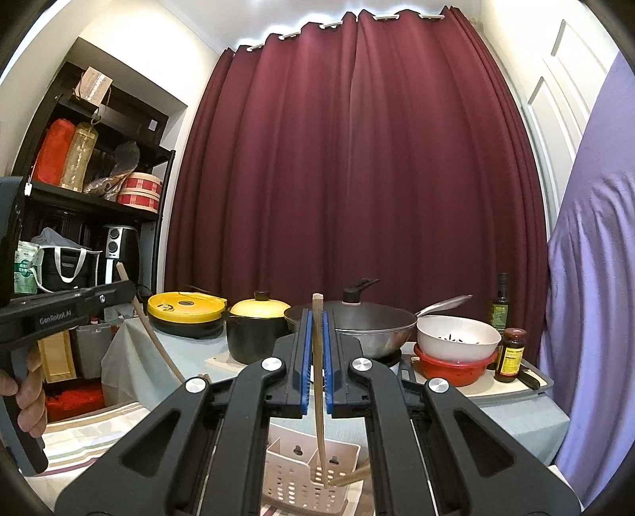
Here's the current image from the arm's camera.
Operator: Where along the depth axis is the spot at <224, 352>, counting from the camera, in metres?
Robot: The camera is separated from the spot at <224, 352> by 0.671 metres.
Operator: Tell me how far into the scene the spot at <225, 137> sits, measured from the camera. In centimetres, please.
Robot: In this image, the depth of the spot at <225, 137> is roughly 115.6 centimetres.
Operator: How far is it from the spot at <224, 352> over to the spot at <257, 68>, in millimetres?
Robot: Taking depth into account, the spot at <224, 352> and the spot at <257, 68> are 1494 millimetres apart.
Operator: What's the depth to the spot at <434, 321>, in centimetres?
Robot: From the lens, the spot at <434, 321> is about 59.5 centimetres away.
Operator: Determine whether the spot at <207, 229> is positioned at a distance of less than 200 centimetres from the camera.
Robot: Yes
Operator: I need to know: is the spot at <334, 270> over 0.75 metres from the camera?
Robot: Yes
